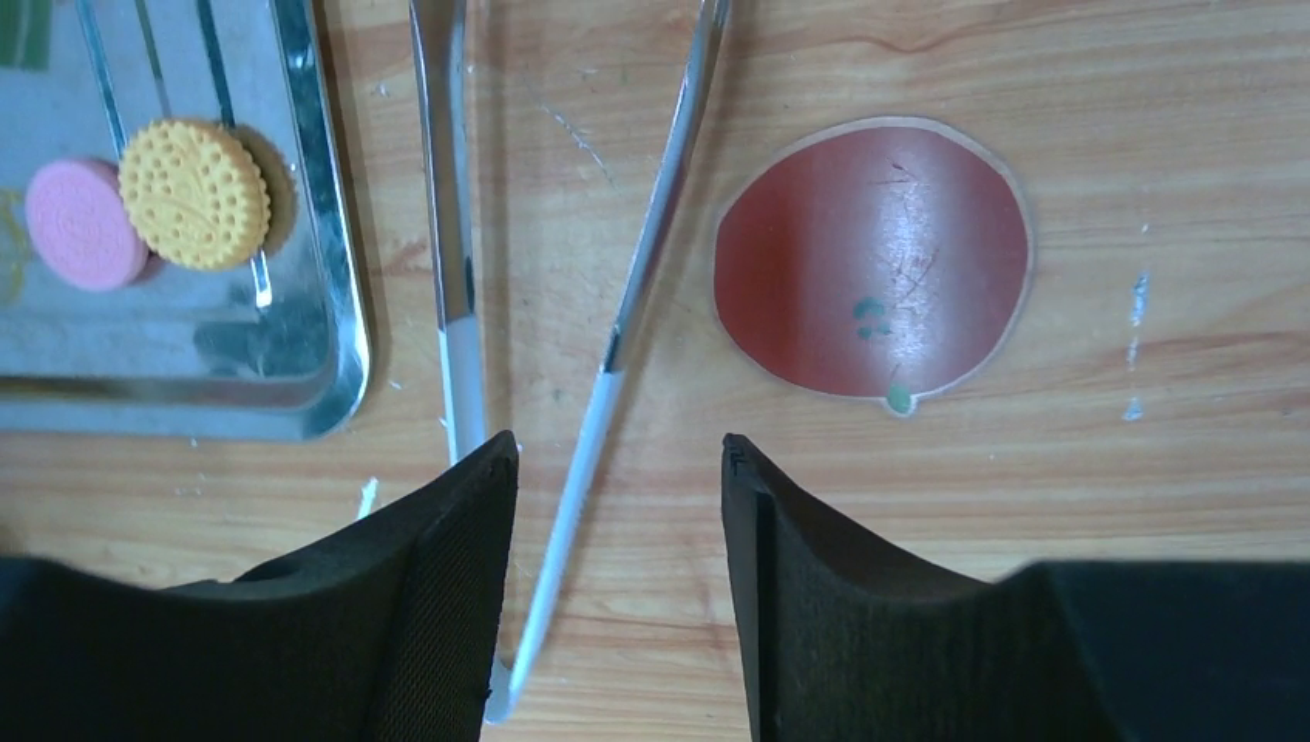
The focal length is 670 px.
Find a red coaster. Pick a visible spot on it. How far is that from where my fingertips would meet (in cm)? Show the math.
Where the fingertips would meet: pixel (622, 455), depth ≈ 14.9 cm
Red coaster: pixel (875, 246), depth ≈ 18.7 cm
Ahead = object depth − fingertip depth = 18.7 − 14.9 = 3.8 cm
Right of the fingertips ≈ 7.0 cm
Down from the fingertips ≈ -5.3 cm
Total distance = √(ahead² + right² + down²) = √(3.8² + 7.0² + (-5.3)²) = 9.6 cm
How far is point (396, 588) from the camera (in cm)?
7.5
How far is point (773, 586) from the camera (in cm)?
8.5
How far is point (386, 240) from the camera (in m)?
0.22
